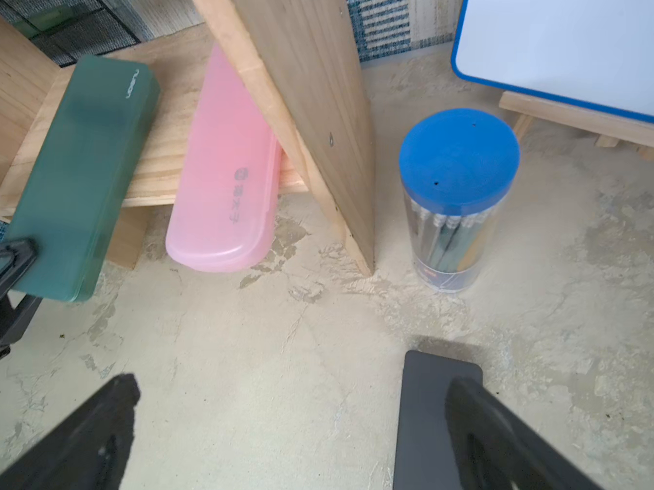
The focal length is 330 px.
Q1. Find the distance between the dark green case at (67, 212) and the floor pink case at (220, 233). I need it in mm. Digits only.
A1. 154

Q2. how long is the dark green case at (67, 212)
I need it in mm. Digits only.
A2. 208

